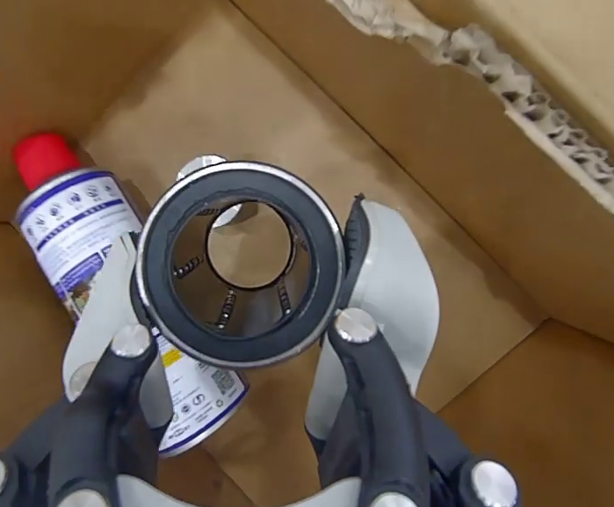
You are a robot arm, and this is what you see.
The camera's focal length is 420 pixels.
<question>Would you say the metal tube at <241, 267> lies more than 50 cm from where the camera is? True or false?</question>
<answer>False.</answer>
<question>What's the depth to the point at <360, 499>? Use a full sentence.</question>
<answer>The estimated depth of the point at <360, 499> from the camera is 6.3 cm.</answer>
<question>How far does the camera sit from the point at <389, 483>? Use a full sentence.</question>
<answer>Seen from the camera, the point at <389, 483> lies at a depth of 6.5 cm.</answer>
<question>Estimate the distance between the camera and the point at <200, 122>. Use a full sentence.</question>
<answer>The camera is separated from the point at <200, 122> by 26.2 cm.</answer>
